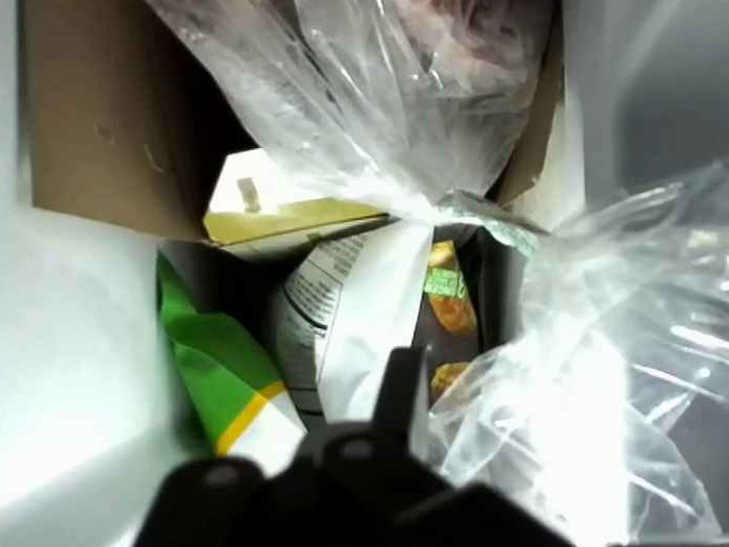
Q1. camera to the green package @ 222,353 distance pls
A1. Somewhere near 312 millimetres.

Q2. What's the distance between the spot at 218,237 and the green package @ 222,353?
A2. ~46 millimetres

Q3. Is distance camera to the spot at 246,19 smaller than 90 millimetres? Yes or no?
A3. no

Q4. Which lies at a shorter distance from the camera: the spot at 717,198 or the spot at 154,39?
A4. The spot at 717,198 is in front.

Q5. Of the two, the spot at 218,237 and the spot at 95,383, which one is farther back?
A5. The spot at 218,237 is the more distant one.

